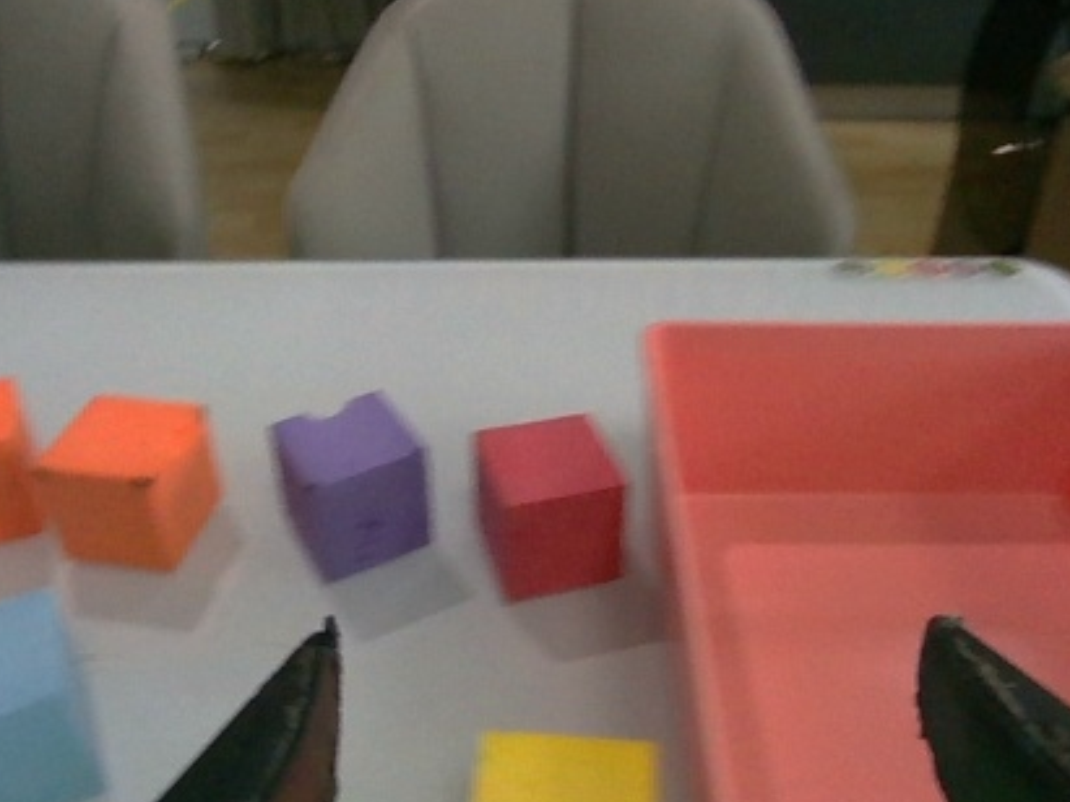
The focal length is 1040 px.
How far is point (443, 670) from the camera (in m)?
0.46
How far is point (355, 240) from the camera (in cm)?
88.1
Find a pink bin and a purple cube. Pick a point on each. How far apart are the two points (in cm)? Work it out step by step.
Pink bin: pixel (1047, 483), depth ≈ 54.3 cm
Purple cube: pixel (352, 467), depth ≈ 48.1 cm
Gap across the image ≈ 35.7 cm
Depth gap = 54.3 − 48.1 = 6.2 cm
Distance = √(gap across the image² + depth gap²) = √(35.7² + 6.2²) = 36.2 cm
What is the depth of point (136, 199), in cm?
92.0
